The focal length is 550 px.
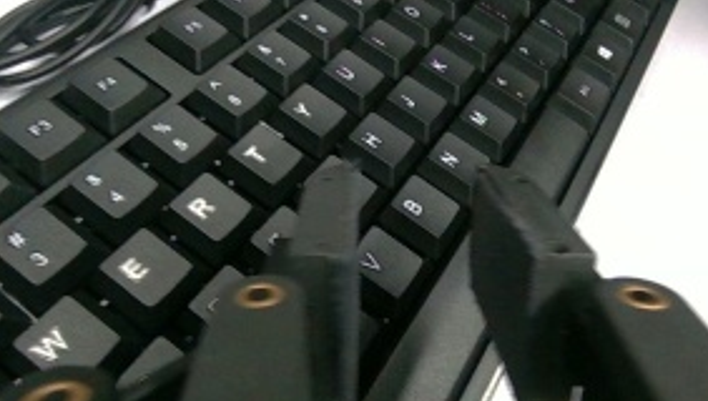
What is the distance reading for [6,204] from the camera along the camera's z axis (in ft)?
0.378

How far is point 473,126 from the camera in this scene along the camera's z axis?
0.499ft

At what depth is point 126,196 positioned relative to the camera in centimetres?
11.9

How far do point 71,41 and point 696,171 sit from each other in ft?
0.677

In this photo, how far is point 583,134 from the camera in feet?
0.526

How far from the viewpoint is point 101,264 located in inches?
4.38

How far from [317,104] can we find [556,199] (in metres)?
0.069

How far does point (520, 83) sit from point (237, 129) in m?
0.088

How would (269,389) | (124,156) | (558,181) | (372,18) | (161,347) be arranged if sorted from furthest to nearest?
(372,18)
(558,181)
(124,156)
(161,347)
(269,389)

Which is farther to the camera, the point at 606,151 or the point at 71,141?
the point at 606,151

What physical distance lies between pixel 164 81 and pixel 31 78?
0.130 feet

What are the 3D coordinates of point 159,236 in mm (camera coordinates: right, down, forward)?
(-41, 8, 117)

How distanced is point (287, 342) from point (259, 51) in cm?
10.6

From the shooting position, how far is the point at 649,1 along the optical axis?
0.208m

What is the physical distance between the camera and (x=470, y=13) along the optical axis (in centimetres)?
18.1

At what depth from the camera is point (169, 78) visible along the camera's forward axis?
0.467 ft

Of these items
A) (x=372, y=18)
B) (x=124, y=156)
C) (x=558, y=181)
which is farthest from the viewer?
(x=372, y=18)

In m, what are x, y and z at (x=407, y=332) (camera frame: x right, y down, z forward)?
(0.012, 0.028, 0.118)

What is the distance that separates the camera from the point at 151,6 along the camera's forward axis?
0.180 m

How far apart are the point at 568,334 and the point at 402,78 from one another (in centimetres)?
10.4

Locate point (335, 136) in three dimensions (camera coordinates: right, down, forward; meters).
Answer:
(-0.005, -0.017, 0.142)

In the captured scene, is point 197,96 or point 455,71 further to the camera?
point 455,71

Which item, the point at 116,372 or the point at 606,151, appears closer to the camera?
the point at 116,372
